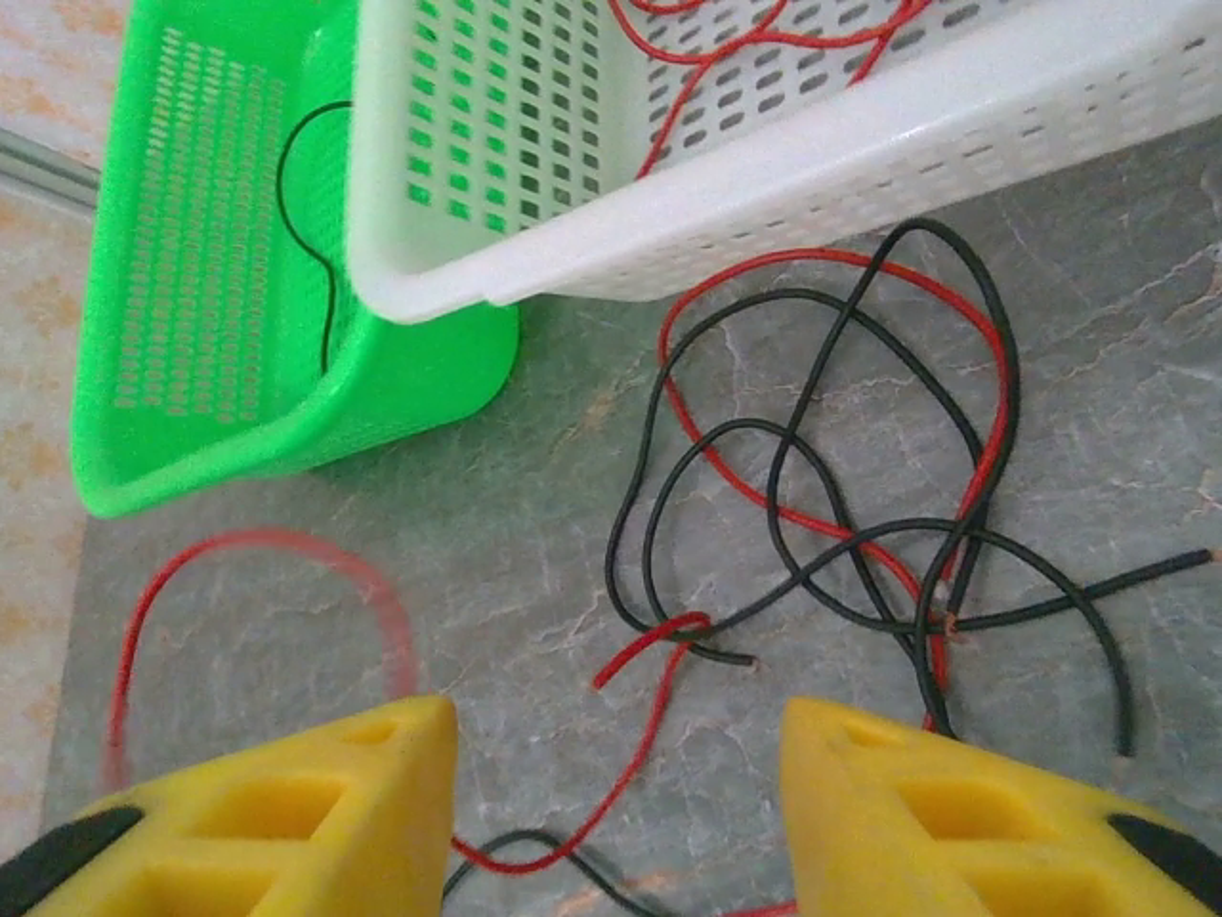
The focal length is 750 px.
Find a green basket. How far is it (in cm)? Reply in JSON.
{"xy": [205, 390], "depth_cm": 41.4}
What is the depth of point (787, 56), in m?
0.262
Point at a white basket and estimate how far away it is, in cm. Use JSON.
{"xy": [506, 115], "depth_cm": 26.8}
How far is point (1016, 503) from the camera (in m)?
0.200
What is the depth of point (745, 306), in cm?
26.0
